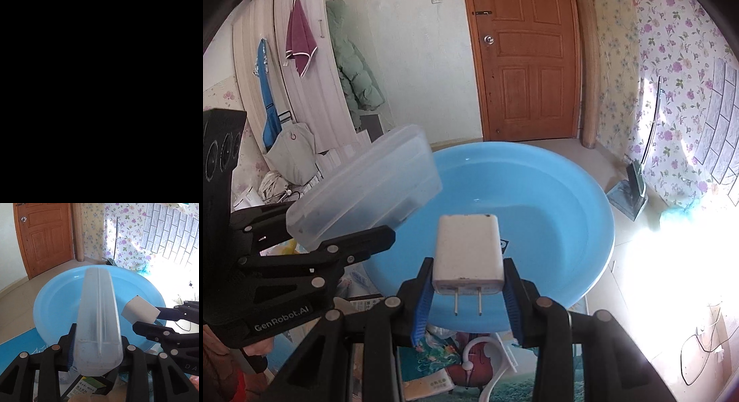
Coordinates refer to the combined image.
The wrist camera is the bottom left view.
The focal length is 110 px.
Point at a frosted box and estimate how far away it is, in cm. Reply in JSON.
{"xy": [98, 318], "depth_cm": 9.3}
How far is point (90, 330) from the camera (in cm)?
8.5
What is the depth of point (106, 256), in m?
1.509
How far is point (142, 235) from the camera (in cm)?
100.1
